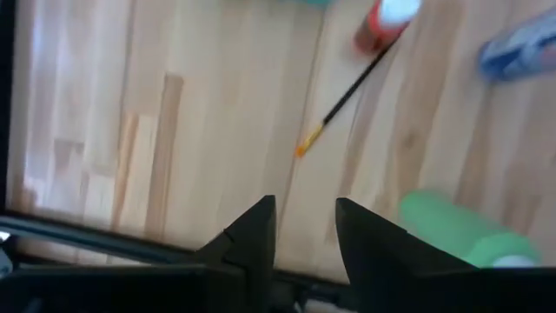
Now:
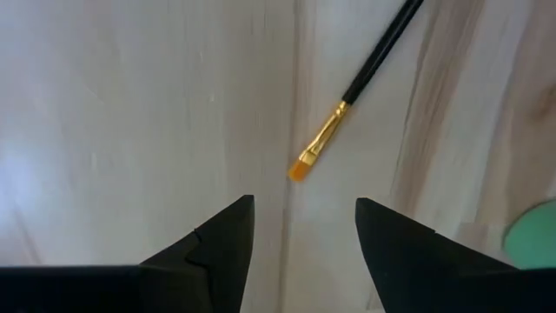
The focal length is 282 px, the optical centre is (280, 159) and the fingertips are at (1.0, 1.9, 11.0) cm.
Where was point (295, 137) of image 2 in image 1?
[301, 133]
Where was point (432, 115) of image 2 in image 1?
[360, 137]
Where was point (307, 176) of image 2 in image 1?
[303, 155]
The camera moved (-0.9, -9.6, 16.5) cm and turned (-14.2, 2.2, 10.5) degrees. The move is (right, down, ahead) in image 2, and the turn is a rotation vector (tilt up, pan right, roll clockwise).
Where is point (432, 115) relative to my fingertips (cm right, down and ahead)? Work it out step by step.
Match in image 1: (360, 137)
Lens distortion: small
Without the rotation = (360, 137) rotated by (14.2, -2.2, -10.5) degrees = (341, 50)
Parallax in x = 341 - 432 = -91 px
Pixels from centre = 341 - 280 = 61 px
Depth = (focal length * move right - pixels from centre * move ahead) / parallax = (282 * (-0.9) - 61 * 16.5) / (-91) = (-253.8 - 1006.5) / (-91) = -1260.3 / (-91) = 13.8 cm
Right of the camera = (x - centre x) * depth / focal length = (432 - 280) * 13.8 / 282 = 7.4 cm
Down from the camera = (y - centre y) * depth / focal length = (115 - 159) * 13.8 / 282 = -2.2 cm
Offset = (right, down, depth) - fingertips = (7.4, -2.2, 13.8) - (1.0, 1.9, 11.0) = (6.4, -4.1, 2.8) cm
Is that point where the fingertips would close? no
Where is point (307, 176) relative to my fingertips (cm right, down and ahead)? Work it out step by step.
Match in image 1: (303, 155)
Lens distortion: small
Without the rotation = (303, 155) rotated by (14.2, -2.2, -10.5) degrees = (285, 81)
Parallax in y = 81 - 176 = -95 px
Pixels from centre = 81 - 159 = -78 px
Depth = (focal length * move down - pixels from centre * move ahead) / parallax = (282 * (-9.6) - (-78) * 16.5) / (-95) = (-2707.2 - (-1287)) / (-95) = -1420.2 / (-95) = 14.9 cm
Right of the camera = (x - centre x) * depth / focal length = (307 - 280) * 14.9 / 282 = 1.4 cm
Down from the camera = (y - centre y) * depth / focal length = (176 - 159) * 14.9 / 282 = 0.9 cm
Offset = (right, down, depth) - fingertips = (1.4, 0.9, 14.9) - (1.0, 1.9, 11.0) = (0.4, -1.0, 3.9) cm
Is that point where the fingertips would close? no
